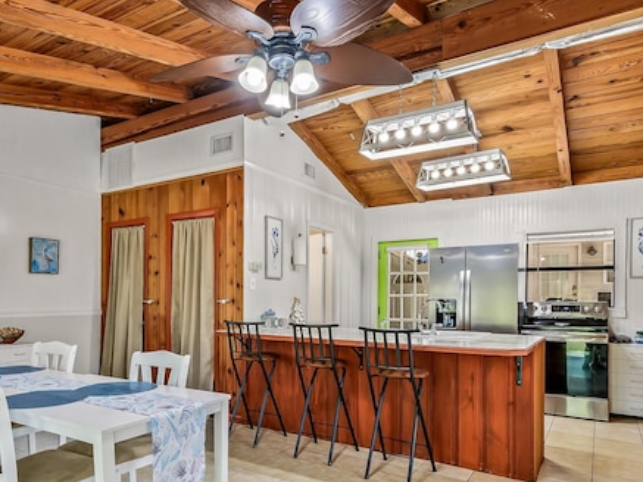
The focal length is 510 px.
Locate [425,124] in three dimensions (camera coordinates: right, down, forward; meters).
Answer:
(0.75, -0.85, 3.88)

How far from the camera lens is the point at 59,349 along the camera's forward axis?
3.38 m

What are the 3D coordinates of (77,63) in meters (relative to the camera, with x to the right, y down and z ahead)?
(-2.05, -1.48, 4.26)

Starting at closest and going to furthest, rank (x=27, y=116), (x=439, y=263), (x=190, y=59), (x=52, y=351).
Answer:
(x=52, y=351) < (x=190, y=59) < (x=27, y=116) < (x=439, y=263)

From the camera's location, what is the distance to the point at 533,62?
452cm

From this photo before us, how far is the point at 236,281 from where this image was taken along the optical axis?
4917 mm

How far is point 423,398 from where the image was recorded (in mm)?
3743

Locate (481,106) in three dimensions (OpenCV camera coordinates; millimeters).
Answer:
(1542, -1294, 5208)

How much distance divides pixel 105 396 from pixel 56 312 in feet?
11.2

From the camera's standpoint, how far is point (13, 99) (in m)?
4.76

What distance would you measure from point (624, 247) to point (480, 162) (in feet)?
6.99

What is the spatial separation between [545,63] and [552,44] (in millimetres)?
909

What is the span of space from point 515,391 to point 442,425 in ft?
1.87

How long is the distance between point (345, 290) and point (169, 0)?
4.21 meters

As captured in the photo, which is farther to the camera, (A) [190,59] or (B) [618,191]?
(B) [618,191]

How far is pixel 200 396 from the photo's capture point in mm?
2402

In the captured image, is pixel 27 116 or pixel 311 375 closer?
pixel 311 375

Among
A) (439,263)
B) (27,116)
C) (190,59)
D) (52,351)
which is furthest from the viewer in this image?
(439,263)

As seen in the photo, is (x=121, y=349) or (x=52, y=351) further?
(x=121, y=349)

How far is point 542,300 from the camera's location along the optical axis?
6.02 meters

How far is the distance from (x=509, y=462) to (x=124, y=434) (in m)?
2.62

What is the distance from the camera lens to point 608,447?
4.17 m

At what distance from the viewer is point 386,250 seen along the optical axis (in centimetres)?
716
